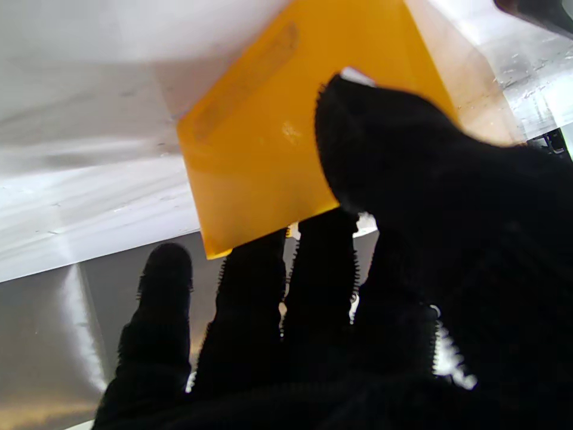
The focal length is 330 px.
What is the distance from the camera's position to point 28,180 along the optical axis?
0.148 m

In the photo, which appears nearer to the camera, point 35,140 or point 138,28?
point 138,28

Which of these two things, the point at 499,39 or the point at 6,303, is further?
the point at 6,303

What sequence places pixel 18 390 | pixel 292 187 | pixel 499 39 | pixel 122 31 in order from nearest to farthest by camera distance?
1. pixel 122 31
2. pixel 292 187
3. pixel 499 39
4. pixel 18 390

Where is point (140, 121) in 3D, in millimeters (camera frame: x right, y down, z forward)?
(-58, -37, 130)

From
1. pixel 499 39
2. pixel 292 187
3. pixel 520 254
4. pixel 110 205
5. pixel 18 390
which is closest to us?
pixel 520 254

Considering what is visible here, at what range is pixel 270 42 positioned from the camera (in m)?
0.105

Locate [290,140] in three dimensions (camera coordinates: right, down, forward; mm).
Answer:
(1, -24, 105)

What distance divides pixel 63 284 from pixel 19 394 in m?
0.120

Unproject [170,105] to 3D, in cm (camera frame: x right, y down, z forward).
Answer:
(-4.5, -4.2, 12.5)

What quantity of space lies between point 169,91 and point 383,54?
7.4cm

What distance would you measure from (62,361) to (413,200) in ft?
1.477

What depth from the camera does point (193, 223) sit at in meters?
0.401

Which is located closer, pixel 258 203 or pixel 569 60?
pixel 258 203

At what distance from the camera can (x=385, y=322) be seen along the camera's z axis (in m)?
0.104

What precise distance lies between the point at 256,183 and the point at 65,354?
394 millimetres

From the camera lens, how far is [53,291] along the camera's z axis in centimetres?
39.1

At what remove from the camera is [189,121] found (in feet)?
0.452

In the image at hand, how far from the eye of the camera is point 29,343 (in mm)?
364

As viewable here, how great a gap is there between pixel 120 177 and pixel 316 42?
134 millimetres

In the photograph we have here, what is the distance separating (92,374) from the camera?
0.379 meters

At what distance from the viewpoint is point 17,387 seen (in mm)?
347

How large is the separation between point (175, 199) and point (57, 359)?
271mm
